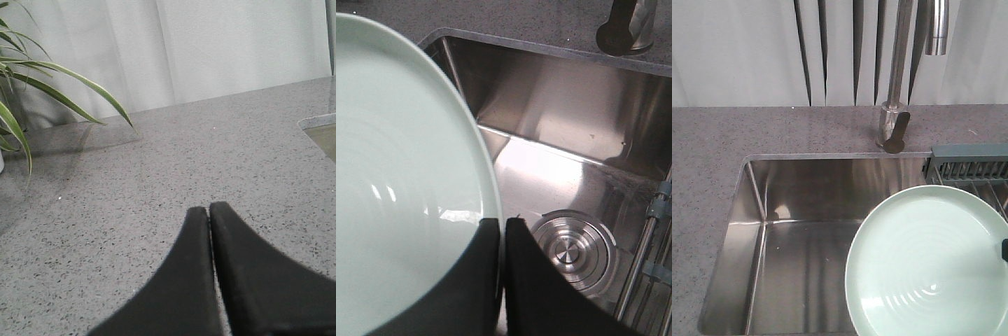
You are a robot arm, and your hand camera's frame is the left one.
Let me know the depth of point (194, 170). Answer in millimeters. 396 mm.
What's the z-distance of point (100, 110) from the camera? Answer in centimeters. 65.5 cm.
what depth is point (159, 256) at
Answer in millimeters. 275 mm.
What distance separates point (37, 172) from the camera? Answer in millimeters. 468 mm.
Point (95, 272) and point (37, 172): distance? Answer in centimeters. 23.9 cm.
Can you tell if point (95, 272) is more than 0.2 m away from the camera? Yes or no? Yes.
